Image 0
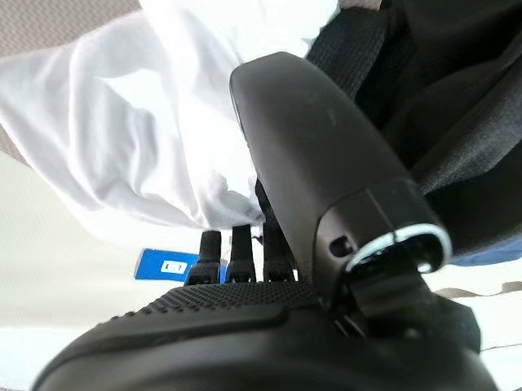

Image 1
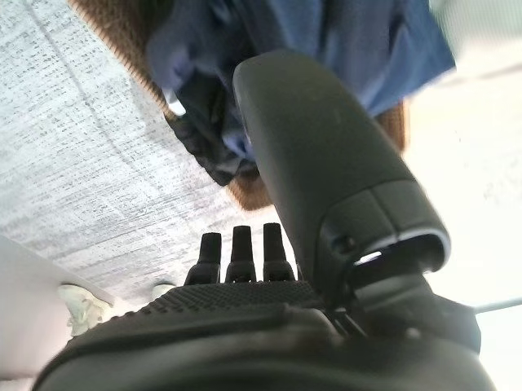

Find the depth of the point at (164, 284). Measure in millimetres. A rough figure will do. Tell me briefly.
Roughly 1019mm.
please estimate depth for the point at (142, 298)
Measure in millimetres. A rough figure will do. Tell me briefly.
The camera is 1073mm from the point at (142, 298).
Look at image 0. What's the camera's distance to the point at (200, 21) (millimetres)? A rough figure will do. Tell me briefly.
95mm from the camera.
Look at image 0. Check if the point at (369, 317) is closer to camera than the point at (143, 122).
yes
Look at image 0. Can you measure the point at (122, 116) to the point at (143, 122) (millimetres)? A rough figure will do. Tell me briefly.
That's roughly 9mm.
